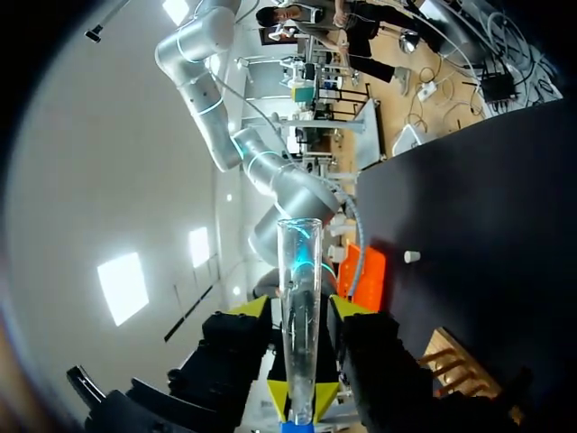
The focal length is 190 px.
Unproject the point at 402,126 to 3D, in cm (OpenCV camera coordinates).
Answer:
(94.8, -89.9, 138.0)

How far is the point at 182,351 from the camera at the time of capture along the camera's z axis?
1.924 meters

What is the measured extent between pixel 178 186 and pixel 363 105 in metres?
2.777

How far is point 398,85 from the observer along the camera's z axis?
1.242m

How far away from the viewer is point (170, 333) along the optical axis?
1.804m

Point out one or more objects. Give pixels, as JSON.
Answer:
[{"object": "test tube", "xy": [297, 261]}]

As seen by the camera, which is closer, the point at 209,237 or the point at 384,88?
the point at 384,88

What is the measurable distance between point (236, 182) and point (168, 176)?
9.433ft

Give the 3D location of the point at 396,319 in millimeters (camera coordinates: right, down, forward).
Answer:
(228, 218, 364)

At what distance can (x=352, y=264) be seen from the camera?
56.6cm

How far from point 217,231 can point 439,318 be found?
155.36 inches

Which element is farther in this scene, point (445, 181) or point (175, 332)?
point (175, 332)

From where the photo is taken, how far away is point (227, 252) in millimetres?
4202

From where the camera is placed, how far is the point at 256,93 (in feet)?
16.145

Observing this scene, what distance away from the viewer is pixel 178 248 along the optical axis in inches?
92.72

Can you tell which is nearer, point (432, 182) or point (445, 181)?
point (445, 181)

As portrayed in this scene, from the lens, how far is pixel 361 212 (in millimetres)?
638

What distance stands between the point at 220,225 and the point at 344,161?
9.350ft
